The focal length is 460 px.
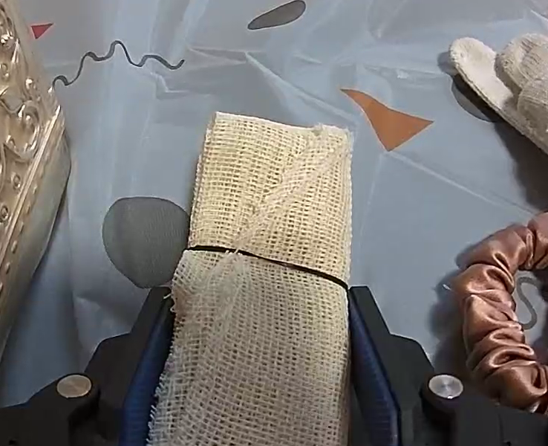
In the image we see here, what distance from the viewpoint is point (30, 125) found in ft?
0.35

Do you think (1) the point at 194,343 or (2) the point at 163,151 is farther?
(2) the point at 163,151

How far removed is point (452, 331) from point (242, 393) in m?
0.06

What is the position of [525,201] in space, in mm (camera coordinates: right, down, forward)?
(88, -6, 143)

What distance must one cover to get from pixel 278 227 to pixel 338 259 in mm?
17

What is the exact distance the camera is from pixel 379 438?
3.02 inches

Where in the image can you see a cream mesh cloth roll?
[270, 217]

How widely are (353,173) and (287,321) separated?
6.5cm

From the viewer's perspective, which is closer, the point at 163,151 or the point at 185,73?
the point at 163,151

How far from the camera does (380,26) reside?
0.615 feet

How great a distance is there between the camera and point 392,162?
150 millimetres

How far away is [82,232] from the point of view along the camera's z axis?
0.422ft

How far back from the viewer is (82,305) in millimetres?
117

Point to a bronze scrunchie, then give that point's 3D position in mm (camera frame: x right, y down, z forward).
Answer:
[541,328], at (81, 34, 119)

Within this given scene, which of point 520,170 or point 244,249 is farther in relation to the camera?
point 520,170

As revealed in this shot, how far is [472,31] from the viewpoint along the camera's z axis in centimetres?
18.9

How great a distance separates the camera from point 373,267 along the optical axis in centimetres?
13.0

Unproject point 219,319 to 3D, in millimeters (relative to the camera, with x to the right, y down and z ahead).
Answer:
(-12, 21, 99)

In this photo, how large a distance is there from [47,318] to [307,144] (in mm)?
88
